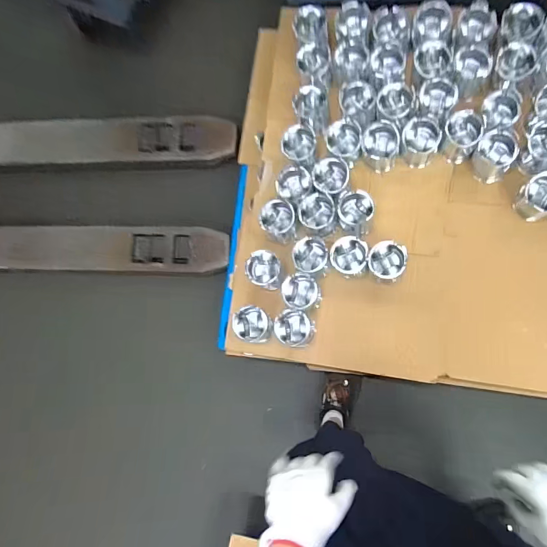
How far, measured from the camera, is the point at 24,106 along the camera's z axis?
5.570 ft

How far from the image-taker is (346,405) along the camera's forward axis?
111.8 cm

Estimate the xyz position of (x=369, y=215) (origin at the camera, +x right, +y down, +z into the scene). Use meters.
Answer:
(0.249, -0.140, 0.982)

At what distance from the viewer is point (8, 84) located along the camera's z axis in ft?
5.385

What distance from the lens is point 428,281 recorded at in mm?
999

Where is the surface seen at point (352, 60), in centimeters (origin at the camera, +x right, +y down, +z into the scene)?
(21.5, -54.7, 107.5)

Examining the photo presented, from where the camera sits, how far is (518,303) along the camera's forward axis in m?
0.968

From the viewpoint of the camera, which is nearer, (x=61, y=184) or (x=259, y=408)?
(x=259, y=408)

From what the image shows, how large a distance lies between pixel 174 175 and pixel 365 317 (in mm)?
1319

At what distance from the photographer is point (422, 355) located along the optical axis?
100.3 centimetres

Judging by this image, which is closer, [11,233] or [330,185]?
[330,185]

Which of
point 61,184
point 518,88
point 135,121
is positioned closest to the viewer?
point 518,88

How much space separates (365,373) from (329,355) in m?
0.116

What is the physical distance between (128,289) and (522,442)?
140.4cm

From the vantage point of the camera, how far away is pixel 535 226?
959 millimetres

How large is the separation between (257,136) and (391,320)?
655 millimetres

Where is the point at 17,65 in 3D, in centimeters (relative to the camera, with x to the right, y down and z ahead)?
(-92.5, -74.1, 163.4)

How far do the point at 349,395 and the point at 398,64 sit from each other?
0.922m

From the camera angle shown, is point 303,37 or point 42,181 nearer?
point 303,37

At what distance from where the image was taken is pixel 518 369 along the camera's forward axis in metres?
0.938

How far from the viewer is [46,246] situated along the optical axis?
1.389m

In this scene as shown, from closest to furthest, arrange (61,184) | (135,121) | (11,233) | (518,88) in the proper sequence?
1. (518,88)
2. (11,233)
3. (135,121)
4. (61,184)

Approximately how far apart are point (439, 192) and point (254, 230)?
0.523m
